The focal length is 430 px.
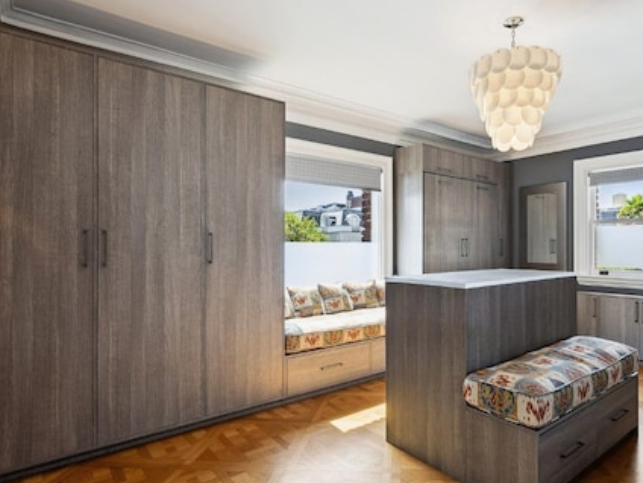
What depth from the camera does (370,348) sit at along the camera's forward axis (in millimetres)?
3900

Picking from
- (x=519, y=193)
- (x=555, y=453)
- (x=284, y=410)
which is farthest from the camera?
(x=519, y=193)

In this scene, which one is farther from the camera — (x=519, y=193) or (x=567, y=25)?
(x=519, y=193)

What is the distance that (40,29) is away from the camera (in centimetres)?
305

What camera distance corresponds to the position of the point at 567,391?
1896mm

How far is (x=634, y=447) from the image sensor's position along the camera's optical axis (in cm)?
233

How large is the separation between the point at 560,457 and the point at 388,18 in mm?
2691

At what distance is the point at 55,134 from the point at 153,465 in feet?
6.40

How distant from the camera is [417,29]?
2.82 metres

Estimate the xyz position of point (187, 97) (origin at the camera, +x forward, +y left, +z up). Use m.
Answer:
(3.07, 0.87, 0.95)

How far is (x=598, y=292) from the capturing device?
14.6 ft

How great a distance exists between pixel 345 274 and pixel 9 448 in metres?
3.01

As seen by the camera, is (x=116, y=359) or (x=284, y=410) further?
(x=284, y=410)

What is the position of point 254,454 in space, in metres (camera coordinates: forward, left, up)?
(2.63, 0.39, -1.29)

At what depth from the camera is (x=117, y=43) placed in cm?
323

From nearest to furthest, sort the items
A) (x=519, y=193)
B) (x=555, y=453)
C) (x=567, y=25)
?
(x=555, y=453) → (x=567, y=25) → (x=519, y=193)

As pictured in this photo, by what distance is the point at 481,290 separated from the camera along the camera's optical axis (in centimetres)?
217

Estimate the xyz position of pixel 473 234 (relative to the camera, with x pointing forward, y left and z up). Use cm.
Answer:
(506, -190, 8)

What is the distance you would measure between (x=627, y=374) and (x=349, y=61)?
295 cm

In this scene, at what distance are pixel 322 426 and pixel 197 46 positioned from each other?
9.33ft

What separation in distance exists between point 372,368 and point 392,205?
1.93 meters

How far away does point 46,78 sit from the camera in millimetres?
2649

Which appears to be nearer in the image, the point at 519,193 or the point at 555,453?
the point at 555,453
